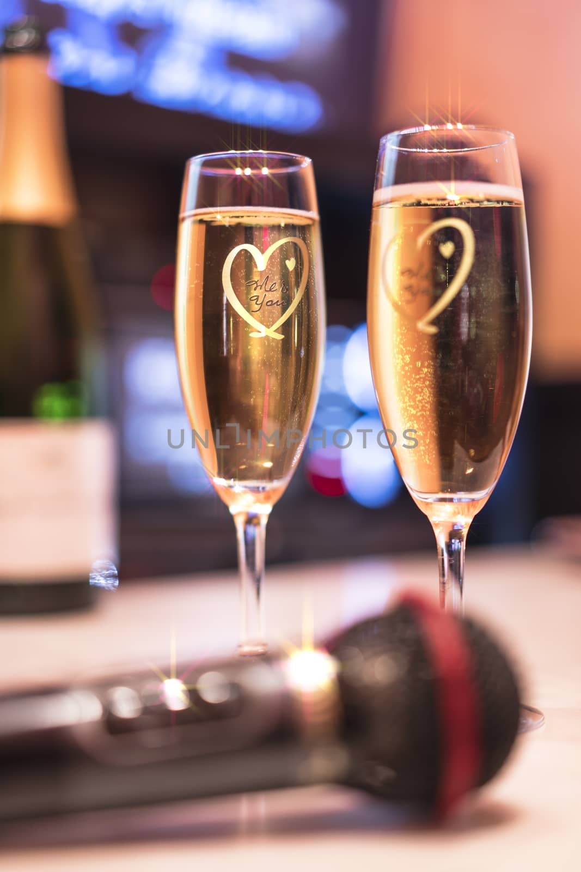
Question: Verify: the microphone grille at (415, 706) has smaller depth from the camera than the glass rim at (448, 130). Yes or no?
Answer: Yes.

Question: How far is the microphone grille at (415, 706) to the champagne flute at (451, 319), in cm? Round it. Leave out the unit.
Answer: 17

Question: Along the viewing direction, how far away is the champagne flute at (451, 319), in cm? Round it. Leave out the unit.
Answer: 50

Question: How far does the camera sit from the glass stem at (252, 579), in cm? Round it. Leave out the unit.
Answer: 53

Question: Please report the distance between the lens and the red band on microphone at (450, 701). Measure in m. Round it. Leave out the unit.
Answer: 0.37

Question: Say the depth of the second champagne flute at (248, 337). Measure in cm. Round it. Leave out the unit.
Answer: 52

